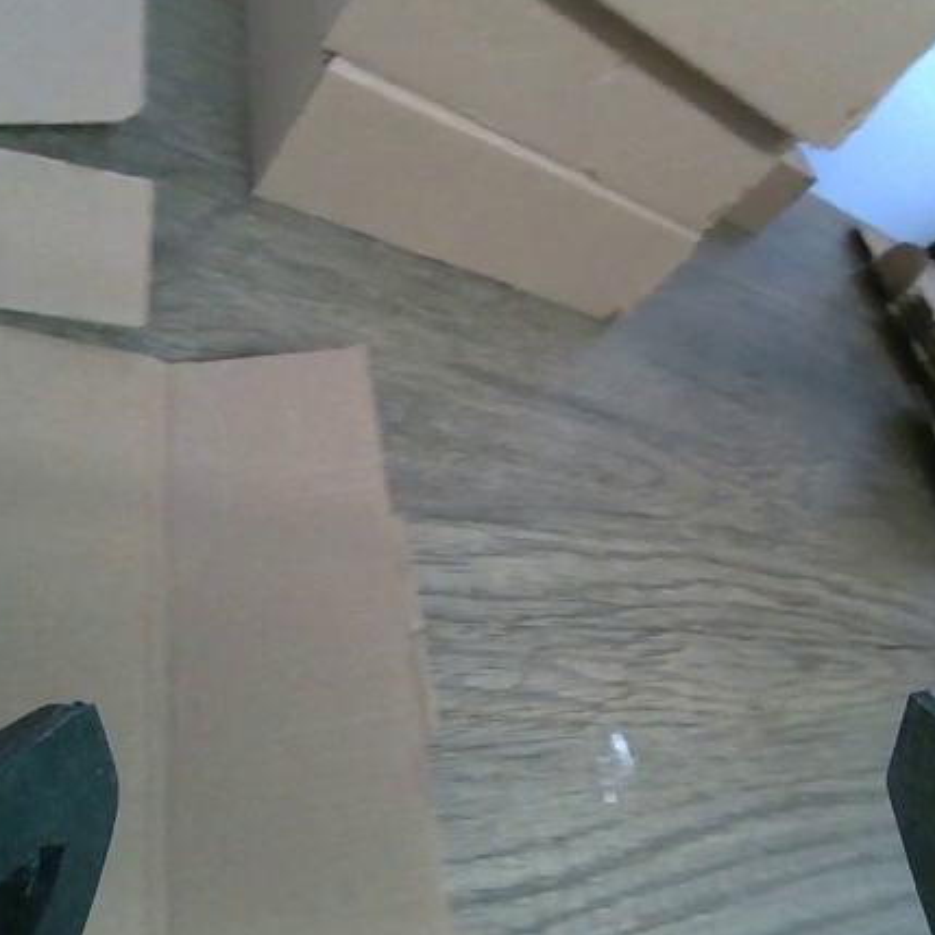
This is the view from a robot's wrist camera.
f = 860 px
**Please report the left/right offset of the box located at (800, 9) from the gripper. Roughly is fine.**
right: 9 centimeters

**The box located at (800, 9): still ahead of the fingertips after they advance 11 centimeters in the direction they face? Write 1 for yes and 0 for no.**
1

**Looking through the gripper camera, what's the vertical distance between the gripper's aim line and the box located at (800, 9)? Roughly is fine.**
up: 8 centimeters

